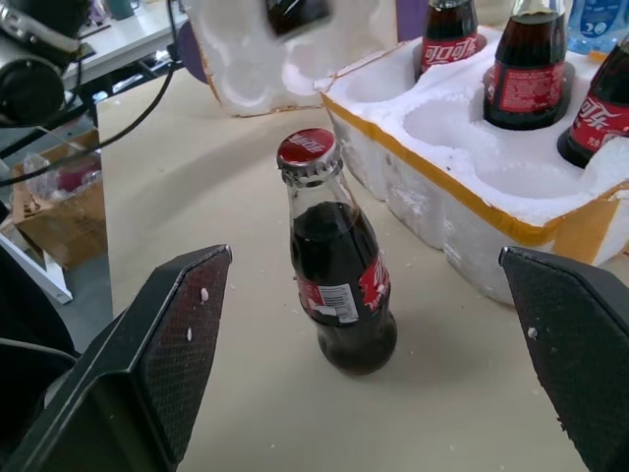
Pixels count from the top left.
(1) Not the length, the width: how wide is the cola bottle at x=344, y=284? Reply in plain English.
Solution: About 4.6 cm across.
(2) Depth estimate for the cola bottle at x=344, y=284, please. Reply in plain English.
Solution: About 20.5 cm from the camera.
